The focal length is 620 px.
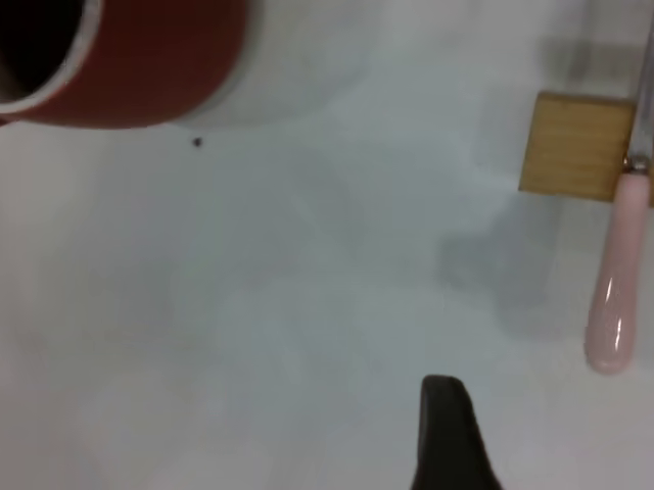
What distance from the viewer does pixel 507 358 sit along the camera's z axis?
243 mm

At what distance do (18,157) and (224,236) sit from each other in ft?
0.364

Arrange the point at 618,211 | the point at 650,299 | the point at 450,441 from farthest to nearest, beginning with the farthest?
the point at 650,299
the point at 618,211
the point at 450,441

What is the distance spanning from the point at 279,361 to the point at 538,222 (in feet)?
0.407

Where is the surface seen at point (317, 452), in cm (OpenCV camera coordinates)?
(-0.2, 9.1, 28.0)

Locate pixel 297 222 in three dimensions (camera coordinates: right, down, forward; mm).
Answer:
(-10, -12, 259)

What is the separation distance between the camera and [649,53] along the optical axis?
0.195 m

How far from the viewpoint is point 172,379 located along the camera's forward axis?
296 millimetres

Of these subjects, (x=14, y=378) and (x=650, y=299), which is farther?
(x=14, y=378)

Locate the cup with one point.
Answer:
[134, 62]

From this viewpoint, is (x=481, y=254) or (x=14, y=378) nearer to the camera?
(x=481, y=254)

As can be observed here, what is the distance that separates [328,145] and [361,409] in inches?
4.47

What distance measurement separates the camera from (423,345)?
253mm

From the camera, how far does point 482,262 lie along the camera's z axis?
238 millimetres

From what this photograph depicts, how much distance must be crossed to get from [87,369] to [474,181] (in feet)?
0.685

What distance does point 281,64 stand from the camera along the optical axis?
0.812 feet

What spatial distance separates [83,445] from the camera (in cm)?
32.4

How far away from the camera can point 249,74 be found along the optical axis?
25.2 centimetres
